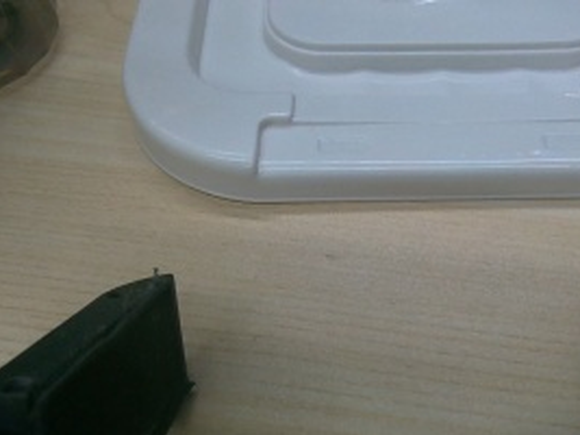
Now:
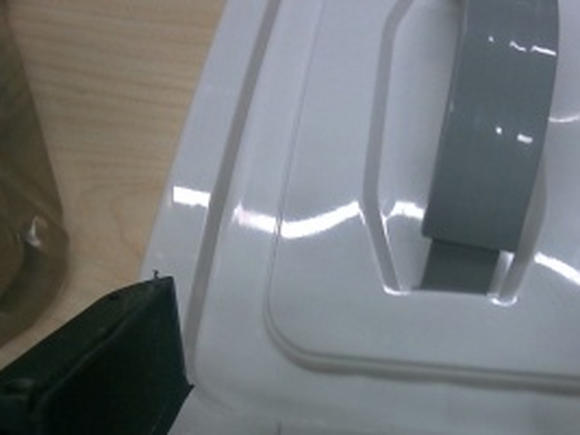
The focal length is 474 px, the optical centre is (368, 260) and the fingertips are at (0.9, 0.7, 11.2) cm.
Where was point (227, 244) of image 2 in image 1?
out of view
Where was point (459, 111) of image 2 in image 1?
out of view
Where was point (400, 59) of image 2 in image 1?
out of view
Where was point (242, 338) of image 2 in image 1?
[244, 53]
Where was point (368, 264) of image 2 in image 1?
out of view
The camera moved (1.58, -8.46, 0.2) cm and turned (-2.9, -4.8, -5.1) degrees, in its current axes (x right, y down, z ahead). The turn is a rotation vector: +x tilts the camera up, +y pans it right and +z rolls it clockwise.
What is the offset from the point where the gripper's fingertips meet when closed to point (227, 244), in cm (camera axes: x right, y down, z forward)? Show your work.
Match in image 1: out of view, so can't triangulate
Depth: about 13.4 cm
Right of the camera = (x - centre x) * depth / focal length = (227 - 368) * 13.4 / 474 = -4.0 cm
Down from the camera = (y - centre y) * depth / focal length = (244 - 260) * 13.4 / 474 = -0.5 cm
Offset = (right, down, depth) - fingertips = (-4.0, -0.5, 13.4) - (0.9, 0.7, 11.2) = (-4.9, -1.2, 2.2) cm
Would closing now pinch that exact spot? no
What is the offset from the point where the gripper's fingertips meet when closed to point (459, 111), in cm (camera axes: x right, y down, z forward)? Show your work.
Match in image 1: out of view, so can't triangulate
Depth: about 10.9 cm
Right of the camera = (x - centre x) * depth / focal length = (459 - 368) * 10.9 / 474 = 2.1 cm
Down from the camera = (y - centre y) * depth / focal length = (111 - 260) * 10.9 / 474 = -3.4 cm
Offset = (right, down, depth) - fingertips = (2.1, -3.4, 10.9) - (0.9, 0.7, 11.2) = (1.2, -4.1, -0.3) cm
Would closing now pinch that exact spot? no
